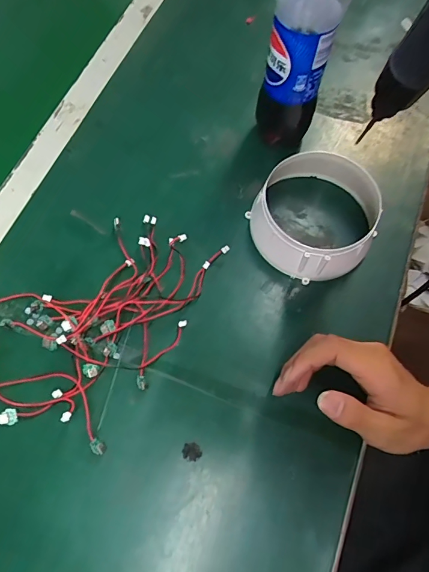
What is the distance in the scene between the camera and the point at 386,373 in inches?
12.26

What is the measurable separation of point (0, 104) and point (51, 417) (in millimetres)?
702

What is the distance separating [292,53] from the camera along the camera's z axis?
372 mm

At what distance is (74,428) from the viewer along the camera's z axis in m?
0.364

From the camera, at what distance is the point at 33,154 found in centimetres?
47.3

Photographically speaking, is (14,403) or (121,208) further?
(121,208)

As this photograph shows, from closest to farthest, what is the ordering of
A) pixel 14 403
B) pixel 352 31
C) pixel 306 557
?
pixel 306 557 → pixel 14 403 → pixel 352 31

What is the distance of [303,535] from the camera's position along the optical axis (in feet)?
1.105

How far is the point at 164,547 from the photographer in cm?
33.0

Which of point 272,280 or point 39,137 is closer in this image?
point 272,280

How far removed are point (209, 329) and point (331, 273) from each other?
0.425 ft

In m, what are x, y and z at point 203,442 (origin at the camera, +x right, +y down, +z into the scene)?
(-0.009, 0.135, 0.360)

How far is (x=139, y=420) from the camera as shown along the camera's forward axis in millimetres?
364

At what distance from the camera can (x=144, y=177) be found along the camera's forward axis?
46.6 centimetres

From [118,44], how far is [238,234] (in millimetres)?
327

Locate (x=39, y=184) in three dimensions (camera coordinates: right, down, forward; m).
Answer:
(-0.191, -0.112, 0.457)

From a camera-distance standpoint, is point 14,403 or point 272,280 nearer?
point 14,403

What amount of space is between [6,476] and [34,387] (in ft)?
0.242

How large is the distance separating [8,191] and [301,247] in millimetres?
320

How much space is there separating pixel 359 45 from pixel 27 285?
0.505 meters

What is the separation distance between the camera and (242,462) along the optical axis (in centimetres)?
35.5

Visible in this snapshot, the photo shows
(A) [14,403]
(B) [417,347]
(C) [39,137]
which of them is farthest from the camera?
(B) [417,347]

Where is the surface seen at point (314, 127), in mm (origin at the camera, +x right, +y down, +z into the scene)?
(115, -183, 479)
